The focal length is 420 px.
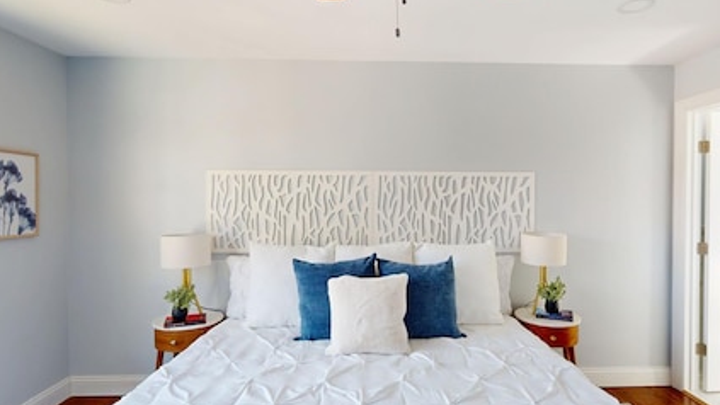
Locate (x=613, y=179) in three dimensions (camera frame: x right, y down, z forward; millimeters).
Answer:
(1873, -169, 2930)

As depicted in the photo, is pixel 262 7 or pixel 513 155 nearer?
pixel 262 7

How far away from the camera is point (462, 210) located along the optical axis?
2.97 metres

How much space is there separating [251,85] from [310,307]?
1.66 m

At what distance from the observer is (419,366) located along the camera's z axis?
1867 millimetres

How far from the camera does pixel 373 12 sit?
2.19 meters

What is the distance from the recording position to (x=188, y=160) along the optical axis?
121 inches

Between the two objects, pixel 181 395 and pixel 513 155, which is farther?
pixel 513 155

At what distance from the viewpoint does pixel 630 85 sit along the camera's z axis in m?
2.91

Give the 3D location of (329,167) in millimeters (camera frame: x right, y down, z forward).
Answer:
(-204, -250, 3035)

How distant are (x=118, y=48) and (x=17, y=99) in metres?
0.65

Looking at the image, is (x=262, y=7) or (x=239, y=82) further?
(x=239, y=82)

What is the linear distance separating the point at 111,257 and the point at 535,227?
120 inches

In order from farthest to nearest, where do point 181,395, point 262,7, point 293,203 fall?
point 293,203, point 262,7, point 181,395

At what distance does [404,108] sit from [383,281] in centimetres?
139

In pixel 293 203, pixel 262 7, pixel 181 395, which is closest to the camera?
pixel 181 395

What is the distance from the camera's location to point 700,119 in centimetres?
275

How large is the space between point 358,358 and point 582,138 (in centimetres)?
224

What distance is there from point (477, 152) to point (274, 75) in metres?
1.55

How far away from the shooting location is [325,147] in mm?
3034

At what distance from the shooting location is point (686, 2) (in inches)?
76.5

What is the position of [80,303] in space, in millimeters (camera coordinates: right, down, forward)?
(-1959, 719, 3144)

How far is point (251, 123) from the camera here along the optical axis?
3.05 m
